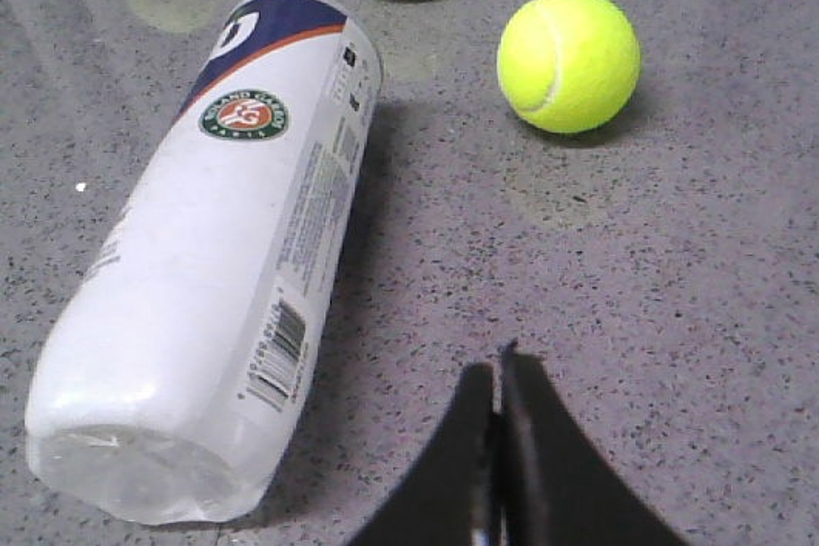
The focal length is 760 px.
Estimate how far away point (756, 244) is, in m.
0.312
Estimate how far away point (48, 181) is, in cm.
36.1
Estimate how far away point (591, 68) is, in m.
0.335
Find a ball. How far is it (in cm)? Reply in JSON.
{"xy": [571, 50], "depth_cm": 33.3}
